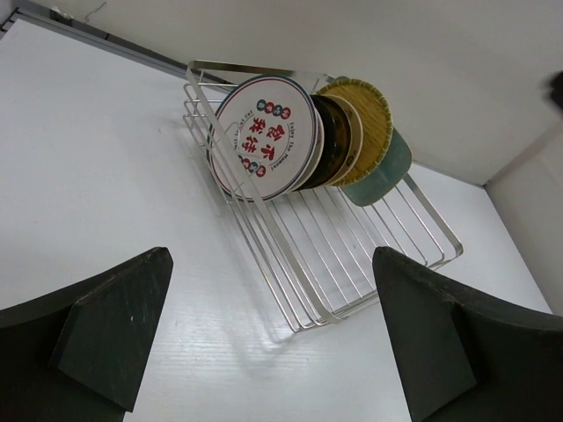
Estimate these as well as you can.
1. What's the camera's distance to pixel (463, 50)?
about 671 mm
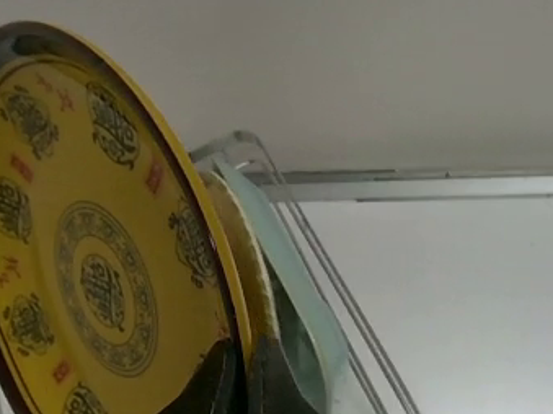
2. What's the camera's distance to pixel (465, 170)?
about 631 mm
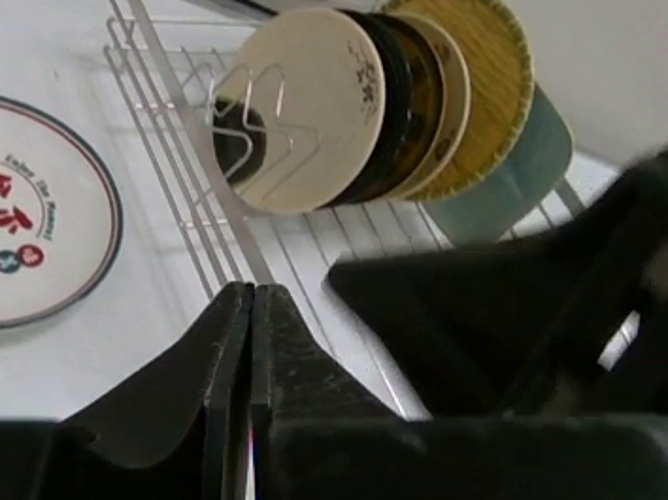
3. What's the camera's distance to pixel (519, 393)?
about 197 mm
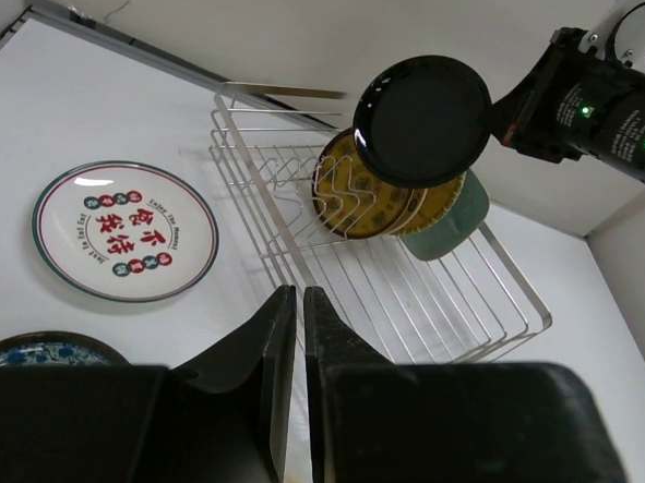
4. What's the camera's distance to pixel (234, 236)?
about 506 mm
